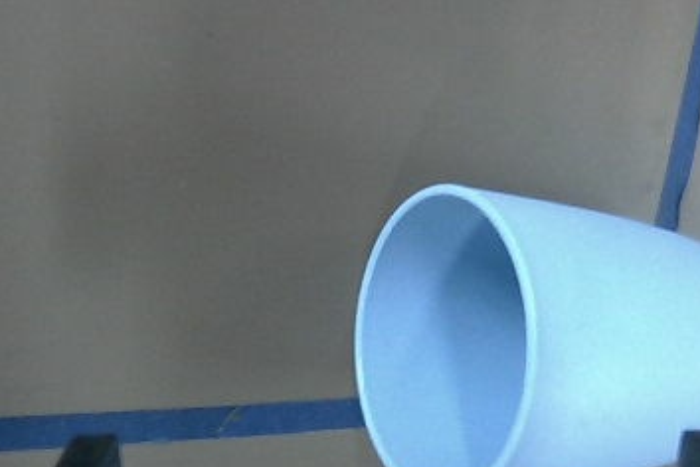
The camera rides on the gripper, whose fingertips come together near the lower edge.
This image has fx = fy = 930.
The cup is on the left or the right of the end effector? right
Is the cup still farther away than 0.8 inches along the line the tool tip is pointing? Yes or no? Yes.
